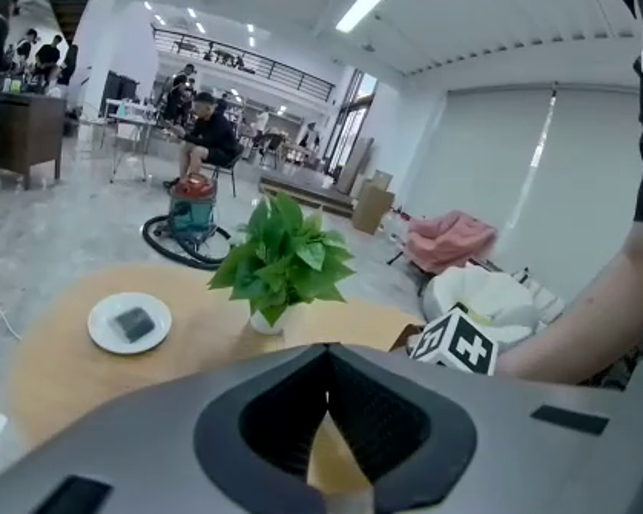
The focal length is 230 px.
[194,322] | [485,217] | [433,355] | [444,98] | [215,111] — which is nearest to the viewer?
[433,355]

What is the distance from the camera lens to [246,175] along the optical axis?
12.344ft

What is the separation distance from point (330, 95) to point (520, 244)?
20.395ft

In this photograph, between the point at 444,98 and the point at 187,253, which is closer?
the point at 187,253

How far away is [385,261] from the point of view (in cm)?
260.5

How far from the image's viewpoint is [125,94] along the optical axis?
3.113 m

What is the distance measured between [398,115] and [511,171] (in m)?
2.419

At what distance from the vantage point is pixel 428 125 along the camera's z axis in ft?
9.665

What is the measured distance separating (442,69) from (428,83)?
12.39 inches

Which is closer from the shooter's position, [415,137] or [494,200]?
[494,200]

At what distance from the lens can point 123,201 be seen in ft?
5.143

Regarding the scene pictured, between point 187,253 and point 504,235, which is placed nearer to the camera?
point 187,253

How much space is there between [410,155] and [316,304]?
3.367 m

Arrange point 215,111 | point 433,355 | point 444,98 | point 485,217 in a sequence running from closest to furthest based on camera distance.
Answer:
point 433,355 < point 215,111 < point 485,217 < point 444,98

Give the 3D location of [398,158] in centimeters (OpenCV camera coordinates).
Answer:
(127.0, -159.9, 349.5)

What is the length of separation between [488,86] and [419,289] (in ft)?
8.968

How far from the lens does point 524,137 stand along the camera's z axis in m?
1.781

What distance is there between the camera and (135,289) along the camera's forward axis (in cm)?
42.4

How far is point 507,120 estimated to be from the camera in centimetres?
194.6

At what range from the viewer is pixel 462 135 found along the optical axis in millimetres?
2537

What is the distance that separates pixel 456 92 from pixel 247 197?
11.091ft

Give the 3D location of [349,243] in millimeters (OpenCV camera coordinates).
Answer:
(324, -159, 2707)

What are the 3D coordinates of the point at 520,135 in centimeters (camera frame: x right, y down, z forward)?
(214.1, -123.6, 181.4)
